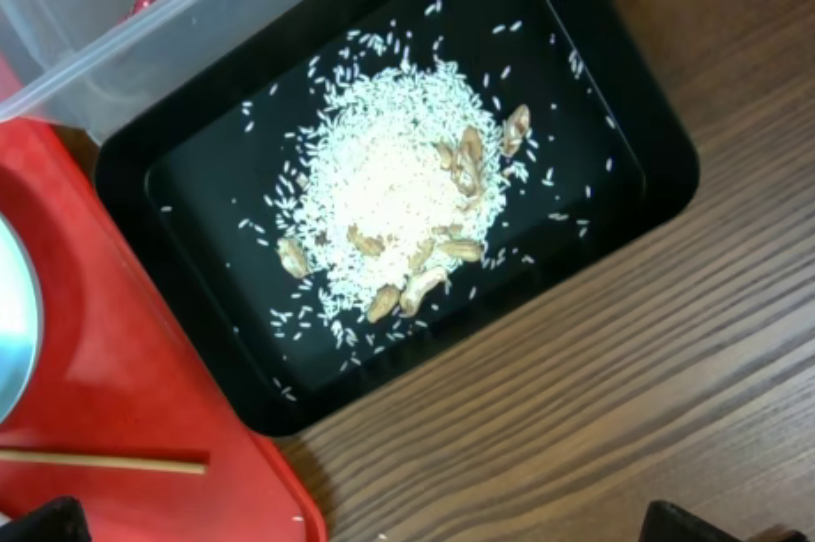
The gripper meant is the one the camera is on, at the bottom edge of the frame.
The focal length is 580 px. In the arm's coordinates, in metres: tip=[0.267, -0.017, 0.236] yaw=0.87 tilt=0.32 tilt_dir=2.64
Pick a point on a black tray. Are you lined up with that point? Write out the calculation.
Black tray: pixel (184, 165)
Spot straight below the gripper: (390, 326)
Error right in the image ≈ -0.122 m
Error up in the image ≈ 0.093 m
Image right, in the arm's axes = (cos(yaw), sin(yaw)) = (cos(0.87), sin(0.87)) = (0.645, 0.764)
Image up, in the arm's axes = (-sin(yaw), cos(yaw)) = (-0.764, 0.645)
Move = error right · image right + error up · image up = -0.122 · (0.645, 0.764) + 0.093 · (-0.764, 0.645) = (-0.150, -0.033) m
Target = tip + move = (0.267, -0.017) + (-0.150, -0.033) = (0.117, -0.050) m
Distance to move = √((-0.150)² + (-0.033)²) = 0.154 m
Lined up (within 0.02 m)? 0.154 ≥ 0.02, so no
